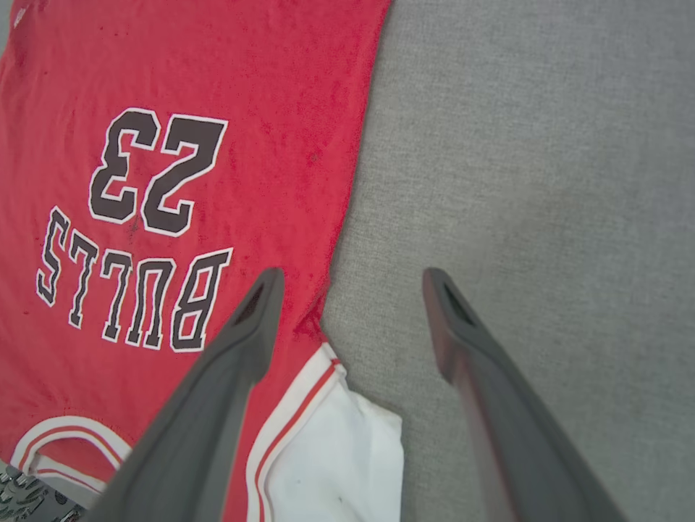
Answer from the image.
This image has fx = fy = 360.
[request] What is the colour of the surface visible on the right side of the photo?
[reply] Grey
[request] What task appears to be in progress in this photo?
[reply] The gripper appears to be positioned to handle or fold a garment lying on a flat surface.
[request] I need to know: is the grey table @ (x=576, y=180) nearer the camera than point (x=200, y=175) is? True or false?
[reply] true
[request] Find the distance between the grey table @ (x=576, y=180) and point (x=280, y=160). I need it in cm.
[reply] 16.9cm
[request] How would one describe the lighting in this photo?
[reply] Soft and fairly even
